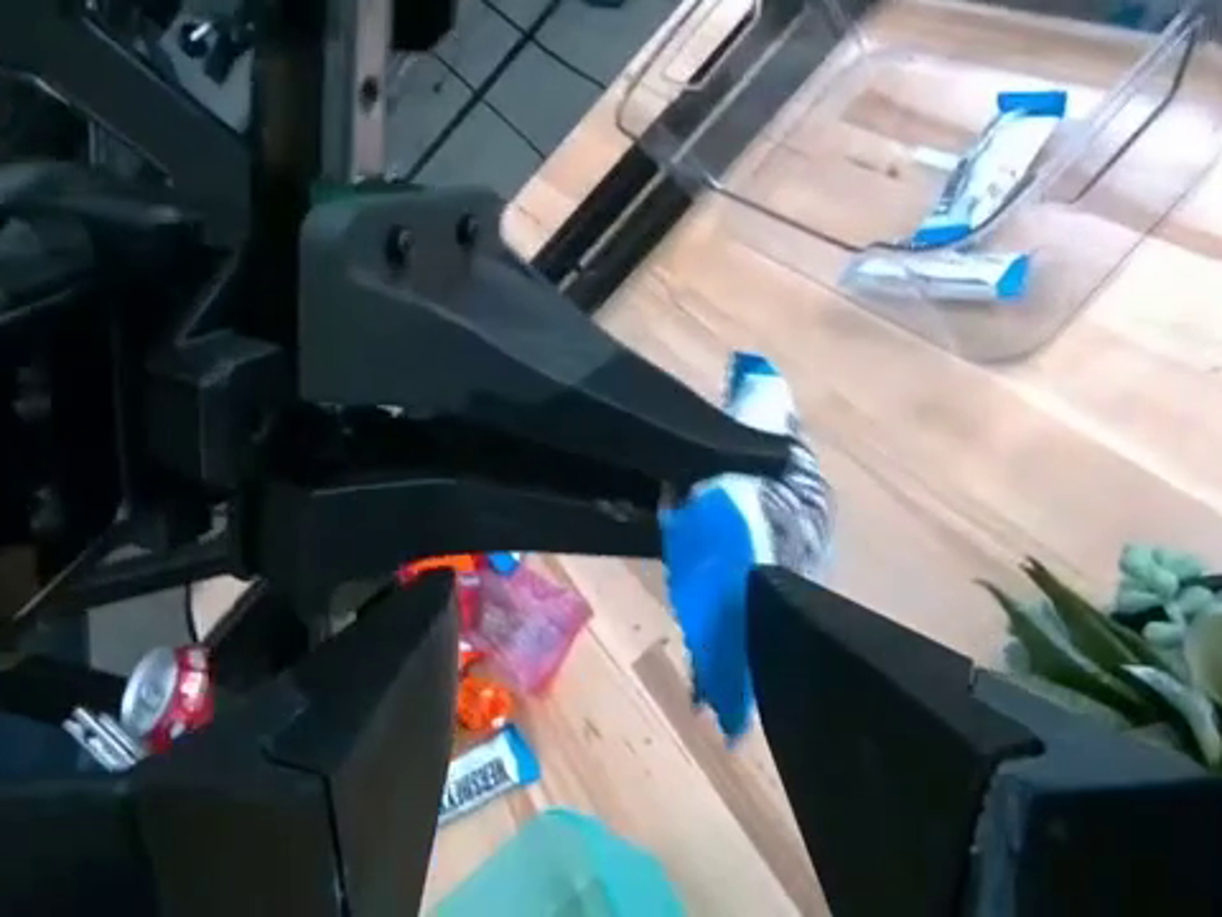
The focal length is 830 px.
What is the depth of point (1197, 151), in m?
0.35
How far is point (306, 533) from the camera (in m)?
0.14
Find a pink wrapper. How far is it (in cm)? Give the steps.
Position in the image: (533, 610)
Endpoints: (493, 663), (545, 579)
Size in the image = √((545 − 493)² + (663 − 579)²) = 99 px
Physical size ≈ 5.9 cm
Distance = focal length × physical size ÷ size in the image = 830 × 5.9 ÷ 99 = 49.5 cm
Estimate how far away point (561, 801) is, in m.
0.43
